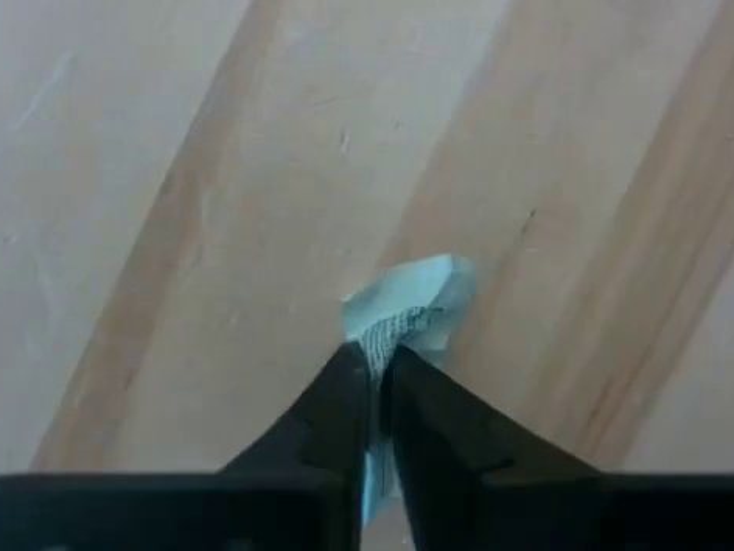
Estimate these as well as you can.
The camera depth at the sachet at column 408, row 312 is 10.5 cm.
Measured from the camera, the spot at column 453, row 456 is 6.4 cm away.
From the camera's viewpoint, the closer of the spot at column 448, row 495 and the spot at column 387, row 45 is the spot at column 448, row 495.
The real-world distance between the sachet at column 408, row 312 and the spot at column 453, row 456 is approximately 4.4 cm.
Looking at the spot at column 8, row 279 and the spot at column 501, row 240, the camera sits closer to the spot at column 8, row 279.
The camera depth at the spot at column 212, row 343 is 10.2 cm.
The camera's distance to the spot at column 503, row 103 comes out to 10.8 cm.
